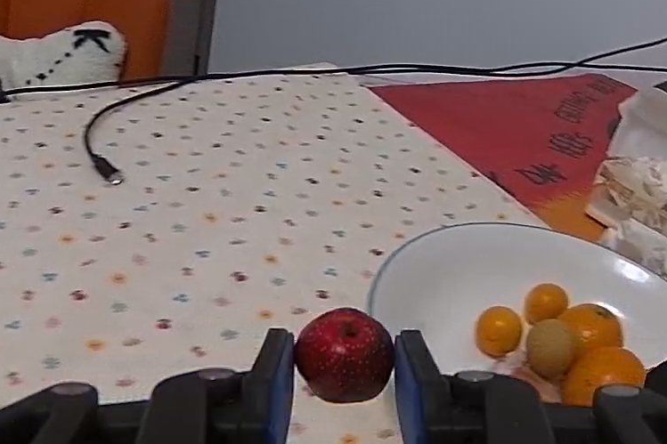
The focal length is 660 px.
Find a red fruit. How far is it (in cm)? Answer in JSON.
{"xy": [342, 351], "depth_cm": 15.2}
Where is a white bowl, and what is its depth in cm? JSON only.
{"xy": [441, 279], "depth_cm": 35.0}
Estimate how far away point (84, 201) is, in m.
0.390
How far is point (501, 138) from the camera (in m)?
0.611
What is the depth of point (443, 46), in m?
1.202
